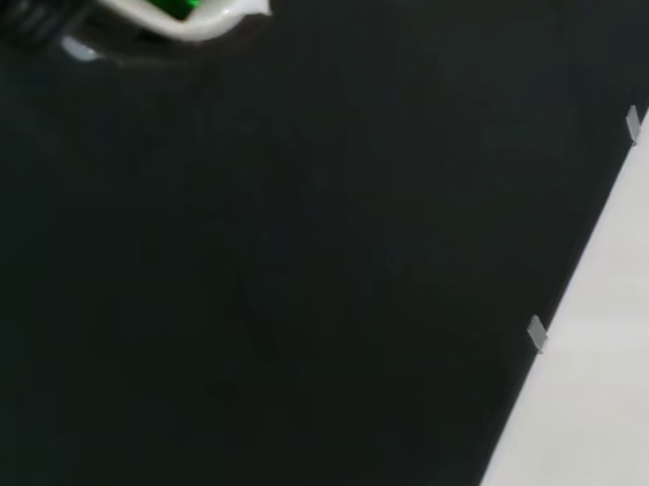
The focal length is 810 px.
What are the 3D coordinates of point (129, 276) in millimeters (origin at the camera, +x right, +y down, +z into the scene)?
(-98, 17, 407)

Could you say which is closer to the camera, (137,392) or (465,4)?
(137,392)

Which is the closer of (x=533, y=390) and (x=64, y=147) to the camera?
(x=64, y=147)

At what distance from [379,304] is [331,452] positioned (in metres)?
0.109

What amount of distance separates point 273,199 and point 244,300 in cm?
6.2

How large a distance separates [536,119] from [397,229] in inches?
8.36

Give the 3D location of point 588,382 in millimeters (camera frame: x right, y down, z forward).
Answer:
(243, 129, 754)

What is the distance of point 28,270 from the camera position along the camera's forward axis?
36.4 cm

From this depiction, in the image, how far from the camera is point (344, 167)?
524mm

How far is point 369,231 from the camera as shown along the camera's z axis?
0.558 meters

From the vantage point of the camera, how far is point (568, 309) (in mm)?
810

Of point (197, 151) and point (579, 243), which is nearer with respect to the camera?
point (197, 151)

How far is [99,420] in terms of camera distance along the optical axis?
409 millimetres

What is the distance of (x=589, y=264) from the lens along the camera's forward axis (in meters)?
0.830

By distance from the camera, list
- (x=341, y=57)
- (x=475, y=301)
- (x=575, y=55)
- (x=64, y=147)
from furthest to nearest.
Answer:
(x=575, y=55)
(x=475, y=301)
(x=341, y=57)
(x=64, y=147)

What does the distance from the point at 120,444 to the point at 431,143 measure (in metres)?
0.310

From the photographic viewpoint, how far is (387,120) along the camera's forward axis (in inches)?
21.66

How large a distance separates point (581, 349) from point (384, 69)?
0.381 metres

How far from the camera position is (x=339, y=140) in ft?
1.691

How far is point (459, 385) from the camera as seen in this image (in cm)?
69.6

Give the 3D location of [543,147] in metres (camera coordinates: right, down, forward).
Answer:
(0.196, -0.086, 0.737)

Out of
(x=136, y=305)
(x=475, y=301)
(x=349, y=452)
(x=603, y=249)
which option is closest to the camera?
(x=136, y=305)

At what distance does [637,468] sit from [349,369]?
0.290 meters
